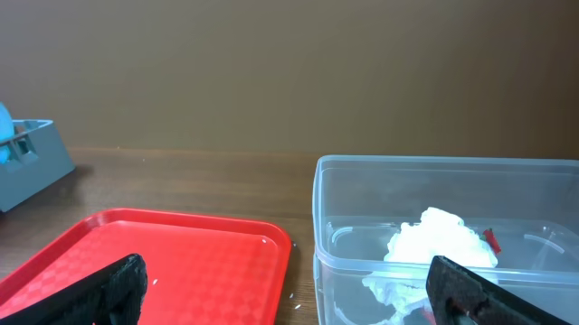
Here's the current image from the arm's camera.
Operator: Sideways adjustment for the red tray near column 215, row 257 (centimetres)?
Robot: 8.7 centimetres to the left
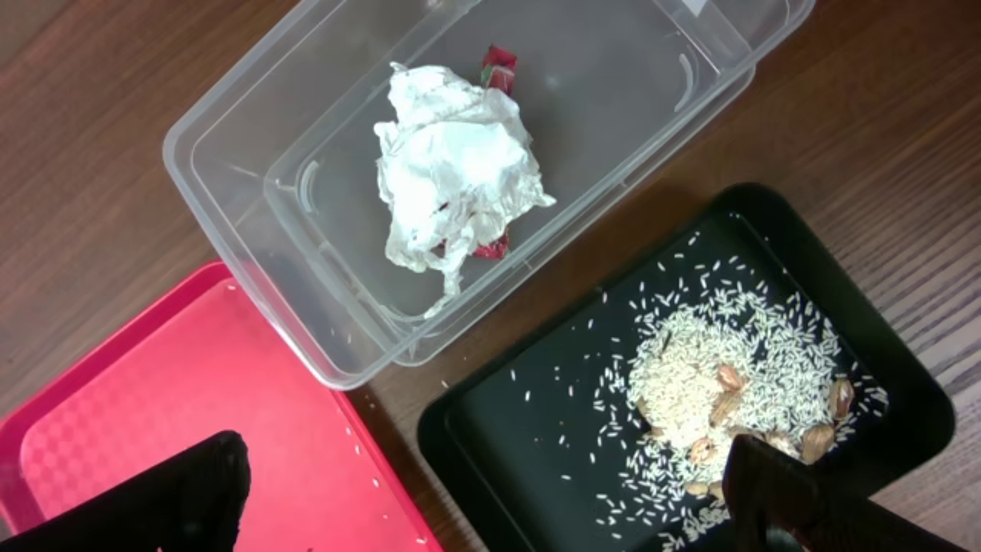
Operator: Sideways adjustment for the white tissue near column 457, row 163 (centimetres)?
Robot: 2.0 centimetres to the left
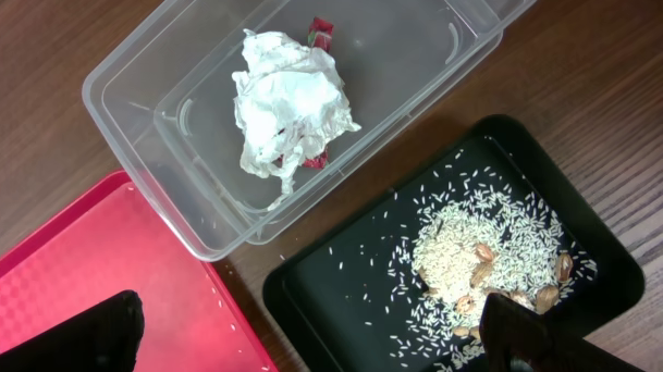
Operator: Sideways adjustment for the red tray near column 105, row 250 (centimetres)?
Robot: 22.9 centimetres to the left
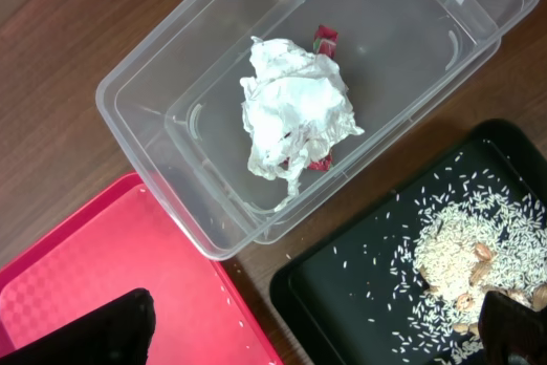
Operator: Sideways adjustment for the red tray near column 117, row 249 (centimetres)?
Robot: 22.9 centimetres to the left
